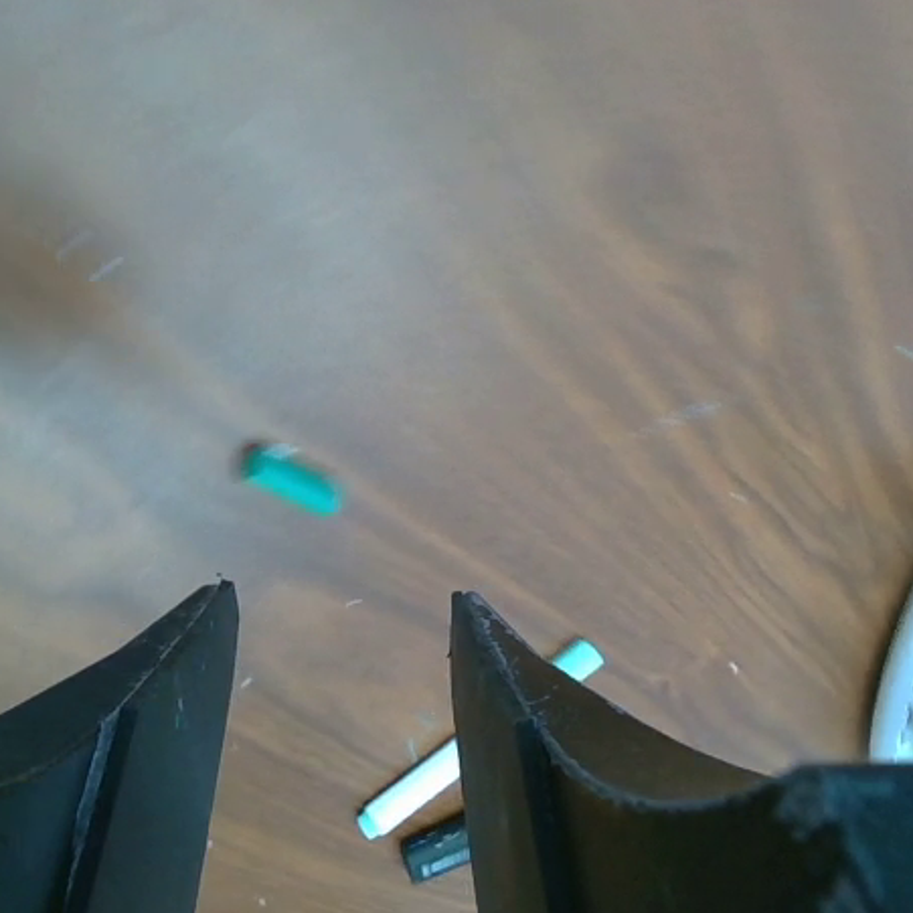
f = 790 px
Would nudging the camera rightward bring the loose green cap at pixel x=288, y=478 closer to the middle of the view? Answer: no
Taking the top-left corner as the origin, which would have the minimum y pixel coordinate, the black marker at pixel x=436, y=849 or the loose green cap at pixel x=288, y=478? Answer: the loose green cap
Turned a quarter turn clockwise, would the black marker at pixel x=436, y=849 sit above the loose green cap at pixel x=288, y=478 in the picture? Answer: no
